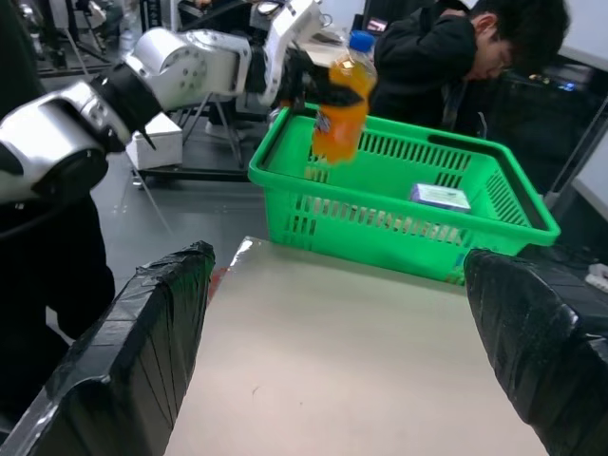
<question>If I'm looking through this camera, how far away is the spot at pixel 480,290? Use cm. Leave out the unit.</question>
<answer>9.4</answer>
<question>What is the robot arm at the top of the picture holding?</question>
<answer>It is holding a bottle of orange drink.</answer>
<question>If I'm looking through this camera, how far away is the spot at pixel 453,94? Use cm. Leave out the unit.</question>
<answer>105.5</answer>
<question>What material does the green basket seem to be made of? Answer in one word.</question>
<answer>Plastic</answer>
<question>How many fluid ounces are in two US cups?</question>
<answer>There are 16 US fluid ounces in two US cups.</answer>
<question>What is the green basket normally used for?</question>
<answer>It is normally used for holding and carrying items.</answer>
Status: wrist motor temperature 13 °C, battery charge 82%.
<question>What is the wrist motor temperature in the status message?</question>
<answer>The wrist motor temperature is 13 °C.</answer>
